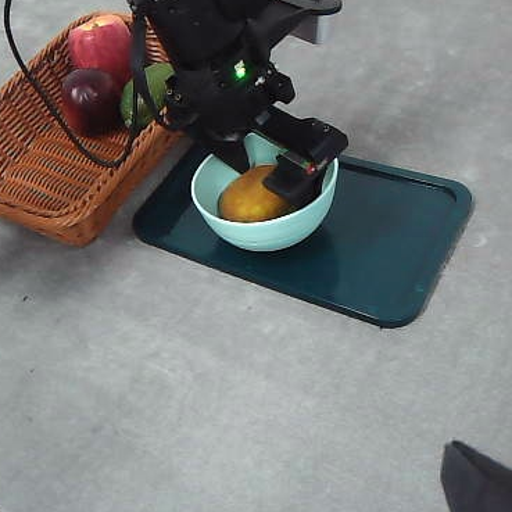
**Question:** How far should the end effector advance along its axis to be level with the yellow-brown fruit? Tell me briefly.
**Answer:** Still 0.406 meters.

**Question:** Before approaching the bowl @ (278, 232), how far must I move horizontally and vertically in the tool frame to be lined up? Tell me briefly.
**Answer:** You'd move 0.051 meters right and 0.044 meters down.

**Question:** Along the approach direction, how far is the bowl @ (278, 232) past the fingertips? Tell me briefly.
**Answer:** Around 0.369 meters forward.

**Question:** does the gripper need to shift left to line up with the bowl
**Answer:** no

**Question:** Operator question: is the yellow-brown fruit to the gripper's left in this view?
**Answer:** no

